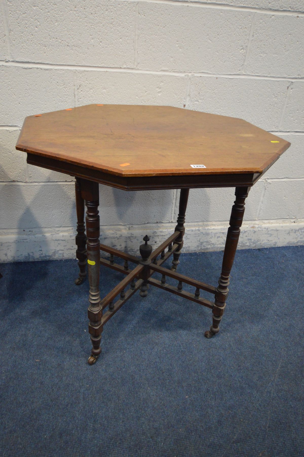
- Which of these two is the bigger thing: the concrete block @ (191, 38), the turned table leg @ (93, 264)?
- The turned table leg.
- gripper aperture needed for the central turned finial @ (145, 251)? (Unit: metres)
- 0.05 m.
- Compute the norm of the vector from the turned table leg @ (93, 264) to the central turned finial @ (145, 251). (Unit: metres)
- 0.39 m.
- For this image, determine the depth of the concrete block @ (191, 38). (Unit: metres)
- 1.66 m.
